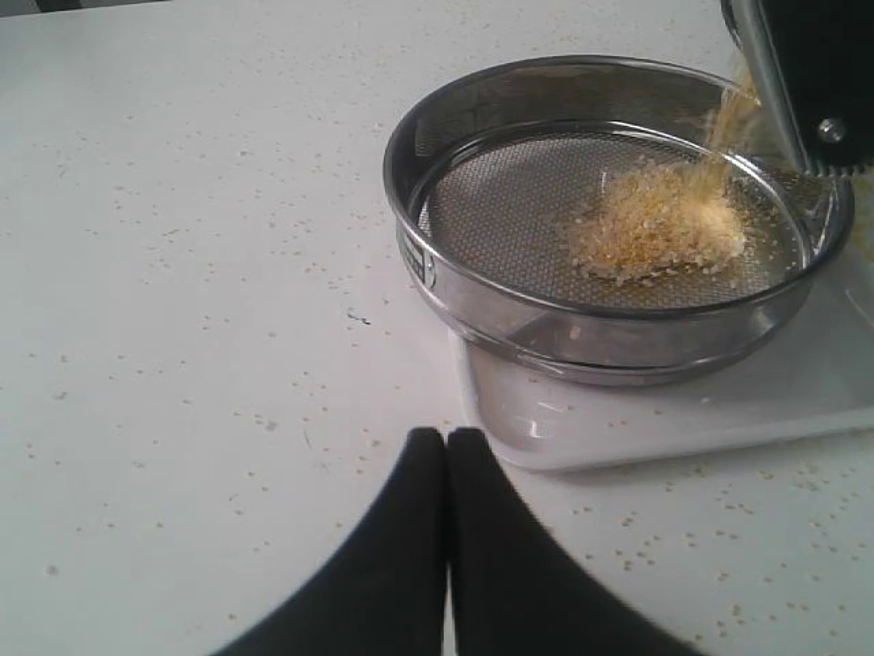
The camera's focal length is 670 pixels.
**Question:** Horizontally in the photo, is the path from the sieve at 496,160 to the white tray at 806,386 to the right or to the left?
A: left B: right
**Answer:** B: right

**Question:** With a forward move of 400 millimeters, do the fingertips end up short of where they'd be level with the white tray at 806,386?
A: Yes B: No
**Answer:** B: No

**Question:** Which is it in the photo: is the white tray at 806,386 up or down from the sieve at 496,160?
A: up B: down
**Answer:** B: down

